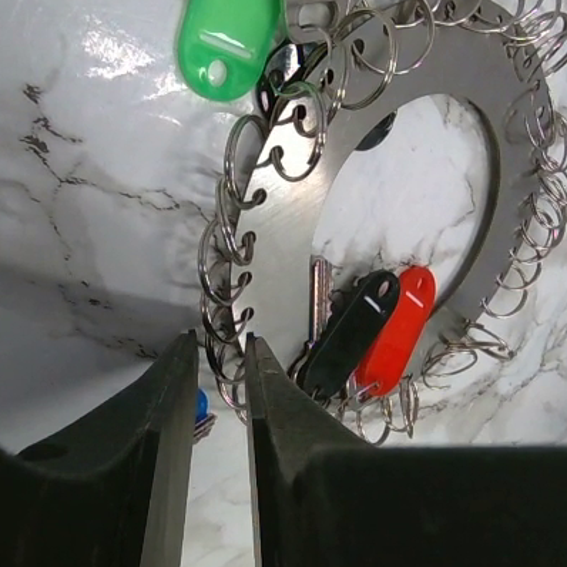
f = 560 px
How far forward, along the gripper's axis, is the green tag from the tips of the jaws? Answer in a sentence.
Ignoring sideways offset, the green tag is ahead of the fingertips along the approach axis by 4.2 cm.

Tell me whether the black-headed key at [348, 336] is left or right of the end effector. Answer in a sentence.
The lateral correction needed for the black-headed key at [348, 336] is to the right.

After going 1 cm forward, am I still short of the silver key at [318, 294]? (yes/no)
Yes.

Tell me which way, left or right, the TCP should go for the silver key at [318, 294]. Answer in a sentence.
Horizontally, the silver key at [318, 294] is offset from the gripper to the right.

How far must the arm move sideways so the gripper is aligned with the green tag? Answer in a sentence.
In the left-right direction, the green tag is displaced from the claw by 0.3 cm right.

From fingertips to the red-headed key at [401, 326], what's the distance? Answer in a sentence.
The separation between the fingertips and the red-headed key at [401, 326] measures 7.7 cm.

In gripper-forward terms, how far away is the black-headed key at [348, 336] from the tips? Answer in a sentence.
Measured along the approach axis, the fingertips are short of the black-headed key at [348, 336] by 1.9 cm.

